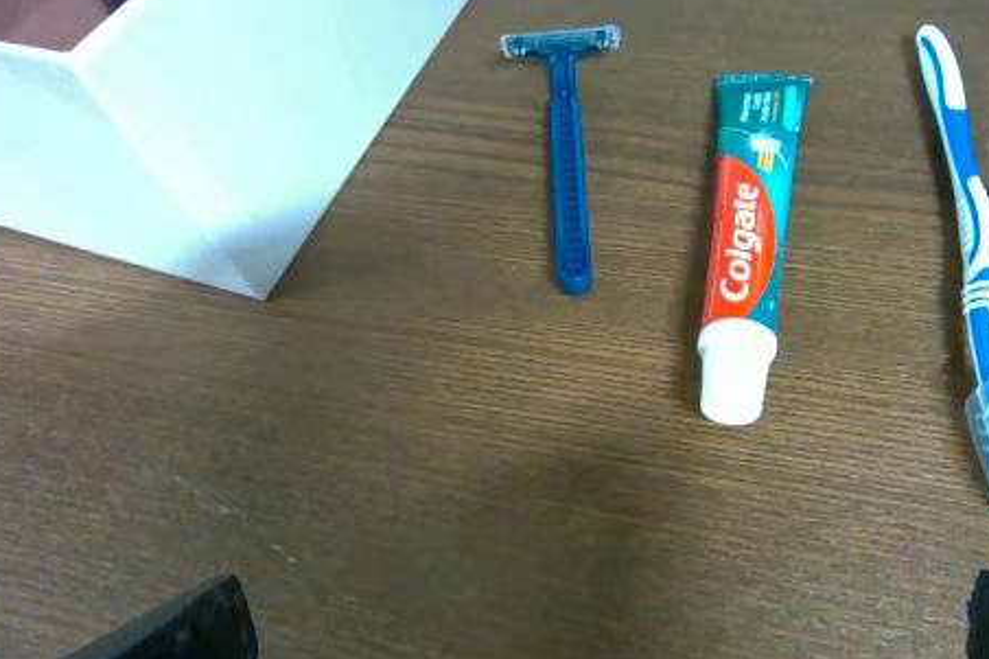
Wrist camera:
pointing at the toothpaste tube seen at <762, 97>: required horizontal and vertical move
[a] left 5.9 cm, down 5.0 cm
[b] left 5.9 cm, up 5.0 cm
[c] right 5.9 cm, down 5.0 cm
[d] right 5.9 cm, up 5.0 cm
=> d
By how much, and which way, is the blue razor seen at <559, 44> off to the side of the gripper? [centimeters]
=> left 1.5 cm
if the hand moves 8 cm straight ahead, does it still fall short of the toothpaste tube
[a] Yes
[b] No
=> a
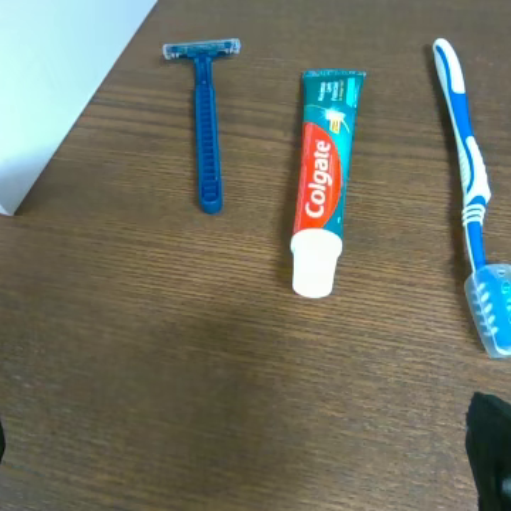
pointing at the toothpaste tube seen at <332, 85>: required horizontal and vertical move
[a] right 5.9 cm, up 5.0 cm
[b] left 5.9 cm, down 5.0 cm
[c] right 5.9 cm, down 5.0 cm
[d] left 5.9 cm, up 5.0 cm
=> a
By how much, and which way, is the blue razor seen at <203, 50> off to the side of the gripper? [centimeters]
=> left 1.3 cm
if the hand moves 10 cm straight ahead, does it still fall short of the blue razor seen at <203, 50>
[a] Yes
[b] No
=> a
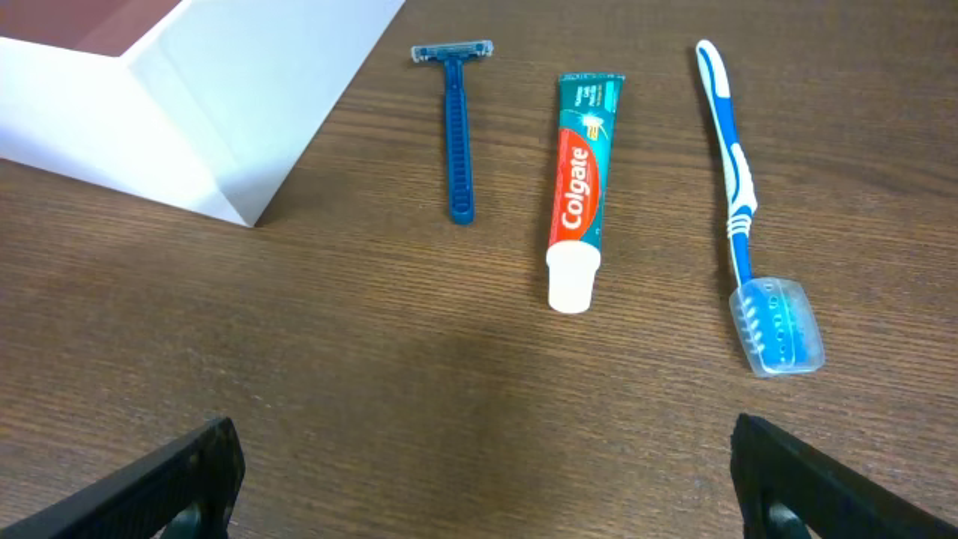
pointing at the blue razor seen at <451, 53>: required horizontal and vertical move
[a] left 1.5 cm, up 6.8 cm
[b] left 1.5 cm, down 6.8 cm
=> a
By how much, and which way, is the toothpaste tube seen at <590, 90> off to the side of the gripper?
[a] right 5.8 cm
[b] left 5.8 cm
=> a
if the hand moves 50 cm straight ahead, does it still fall short of the blue razor seen at <451, 53>
[a] Yes
[b] No
=> b
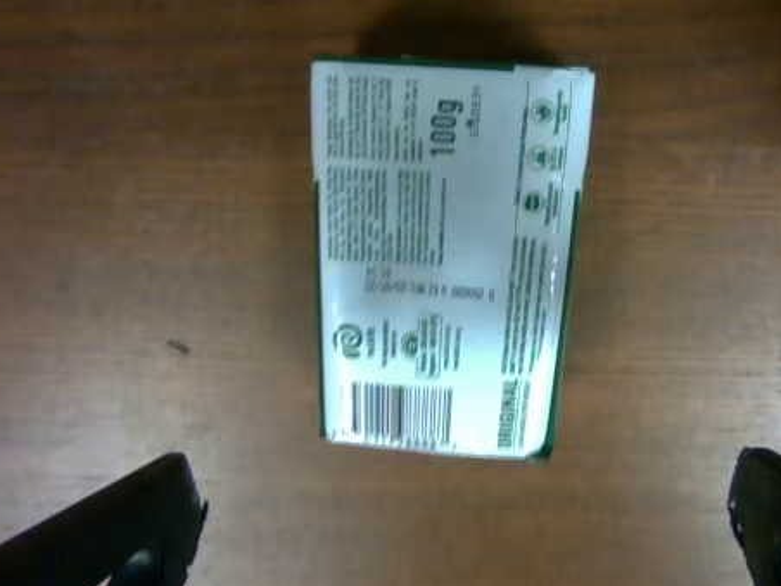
pointing at the green-and-white Dettol soap packet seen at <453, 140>: required horizontal and vertical move
[a] left 0.3 cm, up 4.8 cm
[b] left 0.3 cm, down 4.8 cm
=> a
if the hand moves 6.6 cm straight ahead, does it still fall short of the green-and-white Dettol soap packet
[a] Yes
[b] No
=> b
